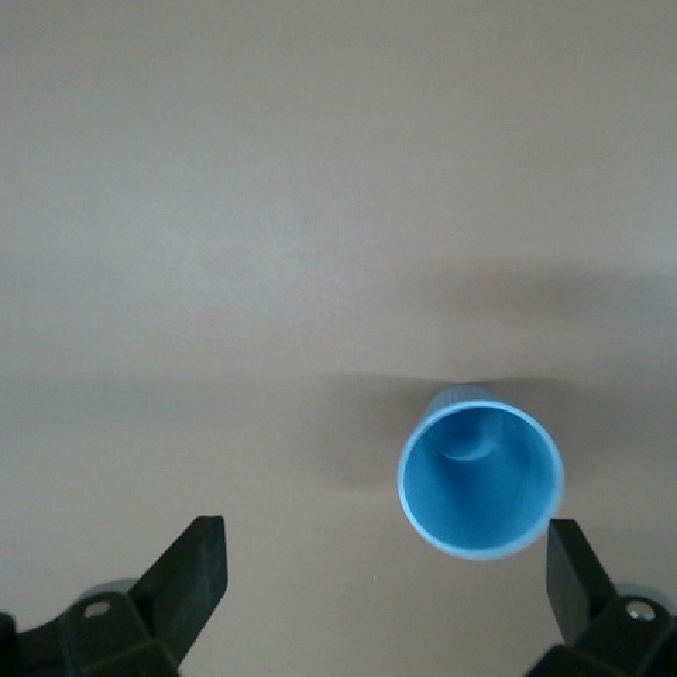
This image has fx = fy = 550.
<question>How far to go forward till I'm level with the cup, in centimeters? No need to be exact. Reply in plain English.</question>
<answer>Around 19 centimetres to go.</answer>
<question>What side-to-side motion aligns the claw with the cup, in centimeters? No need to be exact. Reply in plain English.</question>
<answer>5 centimetres right, approximately.</answer>
